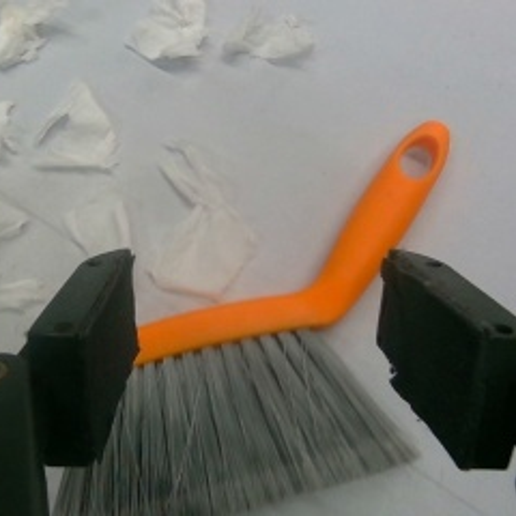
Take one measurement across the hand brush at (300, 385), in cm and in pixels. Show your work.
True size ≈ 8.0 cm
Endpoints: (239, 302), (365, 474)
Size in pixels = √((365 − 239)² + (474 − 302)²) = 213 px
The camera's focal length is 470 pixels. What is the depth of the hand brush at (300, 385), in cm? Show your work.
Distance from the camera = focal length × true size ÷ size in pixels = 470 × 8.0 ÷ 213 = 17.7 cm
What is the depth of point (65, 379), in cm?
7.0
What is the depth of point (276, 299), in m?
0.191
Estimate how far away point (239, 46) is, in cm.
25.5
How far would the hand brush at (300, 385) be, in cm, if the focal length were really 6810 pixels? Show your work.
Distance from the camera = focal length × true size ÷ size in pixels = 6810 × 8.0 ÷ 213 = 255.8 cm
